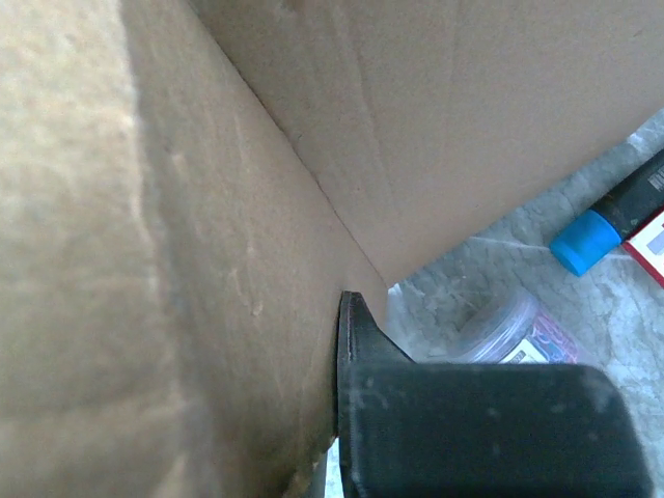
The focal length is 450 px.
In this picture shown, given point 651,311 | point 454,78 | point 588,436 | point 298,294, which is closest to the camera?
point 588,436

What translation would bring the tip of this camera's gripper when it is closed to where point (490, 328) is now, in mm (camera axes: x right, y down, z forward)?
(79, 23, 79)

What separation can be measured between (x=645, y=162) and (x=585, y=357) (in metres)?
0.125

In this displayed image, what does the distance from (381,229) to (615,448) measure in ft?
0.448

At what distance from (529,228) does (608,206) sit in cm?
4.6

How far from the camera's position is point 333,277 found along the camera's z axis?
11.6 centimetres

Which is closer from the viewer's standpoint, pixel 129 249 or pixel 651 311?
pixel 129 249

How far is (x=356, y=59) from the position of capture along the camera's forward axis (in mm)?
82

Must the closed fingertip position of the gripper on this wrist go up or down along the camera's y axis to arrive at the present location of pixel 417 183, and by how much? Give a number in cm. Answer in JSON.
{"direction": "up", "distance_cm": 3.9}

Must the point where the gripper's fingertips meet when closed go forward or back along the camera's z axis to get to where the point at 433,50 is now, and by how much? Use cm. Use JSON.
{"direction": "back", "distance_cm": 5.9}

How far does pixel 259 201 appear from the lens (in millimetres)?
68

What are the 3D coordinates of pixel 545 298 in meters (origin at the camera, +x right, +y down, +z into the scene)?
(0.132, 0.031, 0.271)

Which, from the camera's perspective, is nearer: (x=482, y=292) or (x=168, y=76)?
(x=168, y=76)

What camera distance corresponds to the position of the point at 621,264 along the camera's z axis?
0.870ft

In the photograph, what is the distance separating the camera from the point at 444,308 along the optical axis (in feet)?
0.925

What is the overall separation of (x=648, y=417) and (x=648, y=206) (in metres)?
0.125

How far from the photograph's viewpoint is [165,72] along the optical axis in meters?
0.049

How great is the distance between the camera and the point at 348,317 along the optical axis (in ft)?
0.376

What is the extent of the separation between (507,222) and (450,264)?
0.045 metres

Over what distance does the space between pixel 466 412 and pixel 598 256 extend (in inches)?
10.62

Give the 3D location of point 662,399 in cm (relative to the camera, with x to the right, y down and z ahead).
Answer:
(19.6, 8.9, 25.4)

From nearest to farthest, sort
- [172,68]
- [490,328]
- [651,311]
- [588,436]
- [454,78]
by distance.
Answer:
1. [588,436]
2. [172,68]
3. [454,78]
4. [490,328]
5. [651,311]

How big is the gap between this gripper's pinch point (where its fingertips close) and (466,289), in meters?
0.155

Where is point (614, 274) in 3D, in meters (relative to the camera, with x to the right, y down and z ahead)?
(0.174, 0.016, 0.265)

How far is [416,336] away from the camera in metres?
0.283

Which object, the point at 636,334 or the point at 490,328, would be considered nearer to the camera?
the point at 490,328

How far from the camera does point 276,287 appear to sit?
6.8 centimetres
